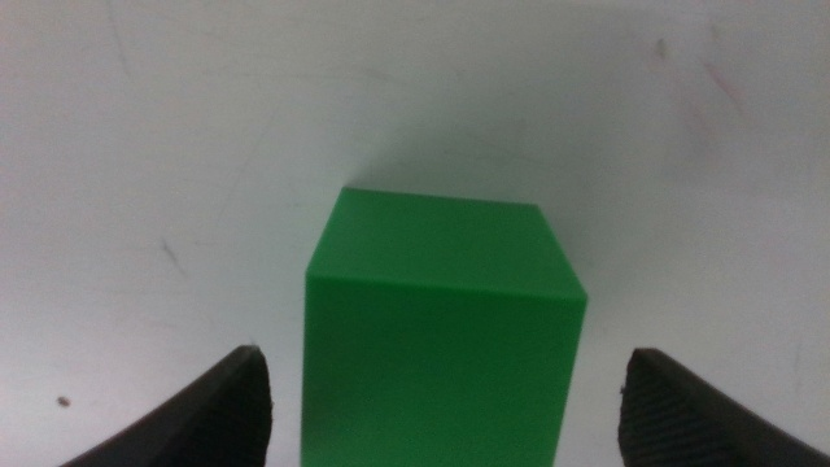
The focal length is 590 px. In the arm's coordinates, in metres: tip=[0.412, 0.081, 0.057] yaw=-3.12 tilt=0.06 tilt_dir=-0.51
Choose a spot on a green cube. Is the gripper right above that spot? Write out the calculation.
Green cube: pixel (445, 293)
Spot straight below the gripper: (448, 388)
Error right in the picture: about -0.001 m
Error up in the picture: about 0.021 m
Picture right, in the arm's axes = (cos(yaw), sin(yaw)) = (cos(-3.12), sin(-3.12)) = (-1.000, -0.022)
Picture up, in the arm's axes = (-sin(yaw), cos(yaw)) = (0.022, -1.000)
Move = error right * picture right + error up * picture up = -0.001 * (-1.000, -0.022) + 0.021 * (0.022, -1.000) = (0.001, -0.021) m
Target = tip + move = (0.412, 0.081) + (0.001, -0.021) = (0.413, 0.060) m
Distance to move = sqrt(0.001^2 + (-0.021)^2) = 0.021 m
Lined up (within 0.02 m)? 0.021 >= 0.02, so no
